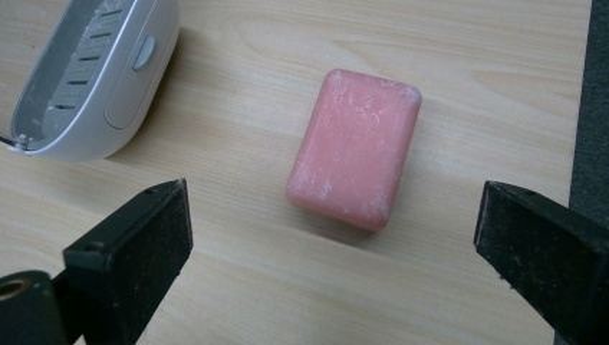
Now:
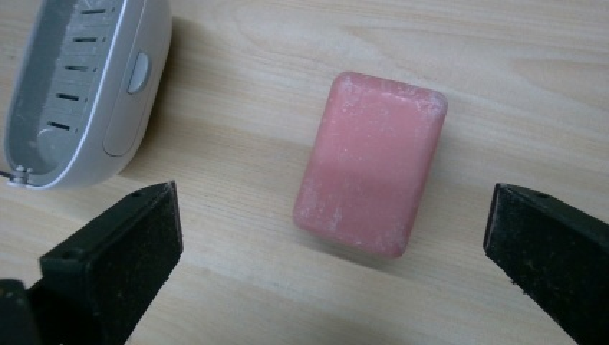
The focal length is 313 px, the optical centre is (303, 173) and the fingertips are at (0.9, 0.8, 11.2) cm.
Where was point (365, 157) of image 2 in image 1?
[352, 136]
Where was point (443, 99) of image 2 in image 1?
[417, 92]
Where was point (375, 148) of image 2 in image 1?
[361, 129]
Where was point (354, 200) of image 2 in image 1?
[342, 172]
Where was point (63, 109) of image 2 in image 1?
[72, 93]
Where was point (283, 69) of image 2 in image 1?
[279, 72]
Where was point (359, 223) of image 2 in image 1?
[347, 192]
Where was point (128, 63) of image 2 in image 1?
[136, 43]
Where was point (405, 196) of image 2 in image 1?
[388, 169]
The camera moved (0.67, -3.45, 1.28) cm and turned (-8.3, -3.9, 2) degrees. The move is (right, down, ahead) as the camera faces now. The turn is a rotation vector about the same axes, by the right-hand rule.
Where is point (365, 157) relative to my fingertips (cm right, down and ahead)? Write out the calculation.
Same point in image 1: (352, 136)
Lens distortion: small
With the camera's turn undone = (352, 136) rotated by (8.3, 3.9, -2) degrees = (374, 86)
Shift in y = 86 - 157 = -71 px
Pixels from centre = 86 - 173 = -87 px
Depth = (focal length * move down - pixels from centre * move ahead) / shift = (313 * (-3.45) - (-87) * 1.28) / (-71) = (-1079.85 - (-111.36)) / (-71) = -968.49 / (-71) = 13.6 cm
Right of the camera = (x - centre x) * depth / focal length = (365 - 303) * 13.6 / 313 = 2.7 cm
Down from the camera = (y - centre y) * depth / focal length = (157 - 173) * 13.6 / 313 = -0.7 cm
From the fingertips = (right, down, depth) - fingertips = (2.7, -0.7, 13.6) - (0.9, 0.8, 11.2) = (1.8, -1.5, 2.4) cm
Between the fingers? no
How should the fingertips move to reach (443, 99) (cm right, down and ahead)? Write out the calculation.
Same point in image 1: (417, 92)
Lens distortion: small
With the camera's turn undone = (417, 92) rotated by (8.3, 3.9, -2) degrees = (445, 33)
Shift in y = 33 - 99 = -66 px
Pixels from centre = 33 - 173 = -140 px
Depth = (focal length * move down - pixels from centre * move ahead) / shift = (313 * (-3.45) - (-140) * 1.28) / (-66) = (-1079.85 - (-179.2)) / (-66) = -900.65 / (-66) = 13.6 cm
Right of the camera = (x - centre x) * depth / focal length = (443 - 303) * 13.6 / 313 = 6.1 cm
Down from the camera = (y - centre y) * depth / focal length = (99 - 173) * 13.6 / 313 = -3.2 cm
From the fingertips = (right, down, depth) - fingertips = (6.1, -3.2, 13.6) - (0.9, 0.8, 11.2) = (5.2, -4.0, 2.4) cm
Between the fingers? no
